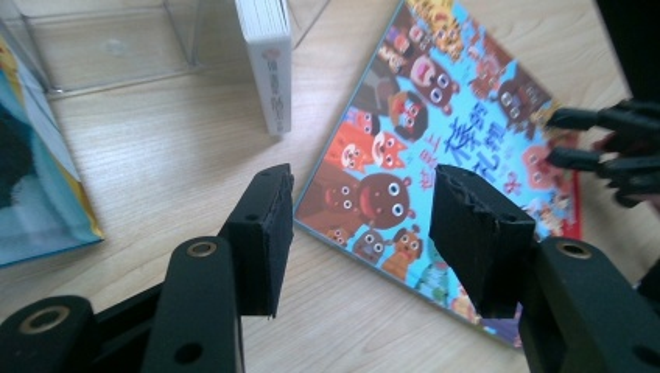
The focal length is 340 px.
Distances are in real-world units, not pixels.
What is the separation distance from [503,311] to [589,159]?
1.097 ft

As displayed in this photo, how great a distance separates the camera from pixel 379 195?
0.818 ft

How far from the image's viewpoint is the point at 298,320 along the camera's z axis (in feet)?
0.751

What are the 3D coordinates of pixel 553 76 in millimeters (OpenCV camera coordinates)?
(279, -135, 415)

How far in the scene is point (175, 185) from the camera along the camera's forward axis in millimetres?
210

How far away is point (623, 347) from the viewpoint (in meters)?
0.047

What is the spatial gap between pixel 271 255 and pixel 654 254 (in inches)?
22.49

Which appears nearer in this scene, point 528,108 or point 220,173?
point 220,173

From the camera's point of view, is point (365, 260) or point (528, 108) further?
point (528, 108)

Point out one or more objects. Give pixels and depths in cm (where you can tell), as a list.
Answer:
- clear plastic stand (109, 47)
- white book (268, 62): 12.8 cm

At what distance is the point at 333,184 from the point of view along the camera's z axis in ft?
0.770

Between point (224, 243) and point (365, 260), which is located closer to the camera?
point (224, 243)

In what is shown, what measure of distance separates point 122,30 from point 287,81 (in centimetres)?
13.8

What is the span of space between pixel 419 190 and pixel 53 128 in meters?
0.240

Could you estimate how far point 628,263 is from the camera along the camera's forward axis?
40.9cm

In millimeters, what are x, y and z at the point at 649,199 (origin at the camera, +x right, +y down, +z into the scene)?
(323, 14, 337)

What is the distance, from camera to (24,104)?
0.166 metres

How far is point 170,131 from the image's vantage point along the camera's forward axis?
21.4 cm
